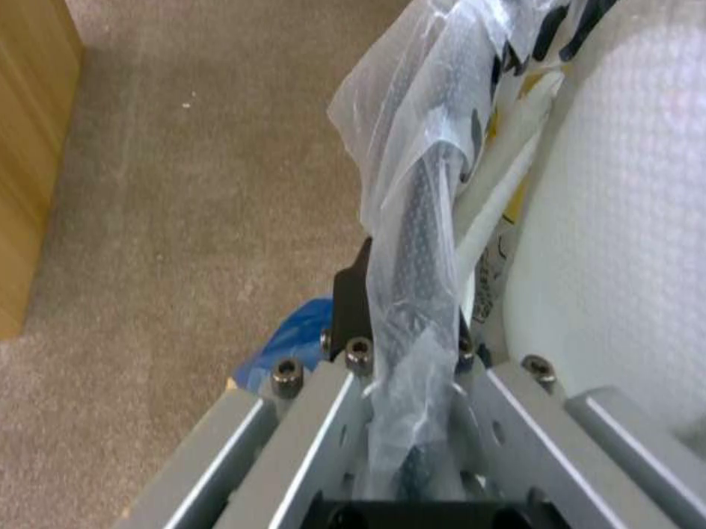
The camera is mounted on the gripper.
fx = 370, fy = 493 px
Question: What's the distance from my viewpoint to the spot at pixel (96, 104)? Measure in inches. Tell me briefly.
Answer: Looks like 21.5in.

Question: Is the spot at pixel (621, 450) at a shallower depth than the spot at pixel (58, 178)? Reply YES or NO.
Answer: YES

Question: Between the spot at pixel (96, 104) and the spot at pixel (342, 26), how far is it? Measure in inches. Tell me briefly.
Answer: I'd say 17.1in.

